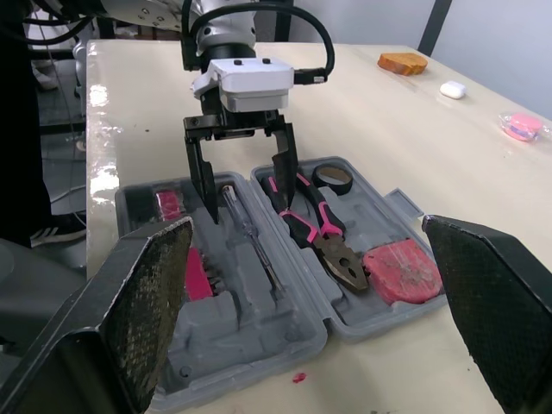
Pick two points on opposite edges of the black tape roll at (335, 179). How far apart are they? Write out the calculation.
Real size ≈ 4.3 cm
Edge pixels: (313, 171), (351, 185)
Size in the image = √((351 - 313)² + (185 - 171)²) = 40 px
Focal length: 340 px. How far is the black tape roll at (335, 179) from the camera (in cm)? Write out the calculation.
Distance from the camera = focal length × real size / size in the image = 340 × 4.3 / 40 = 36.5 cm
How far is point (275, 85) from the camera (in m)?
0.213
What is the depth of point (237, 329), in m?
0.228
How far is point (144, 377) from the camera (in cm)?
6.5
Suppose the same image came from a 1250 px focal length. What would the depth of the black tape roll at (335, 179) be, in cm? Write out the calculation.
Distance from the camera = focal length × real size / size in the image = 1250 × 4.3 / 40 = 134.4 cm
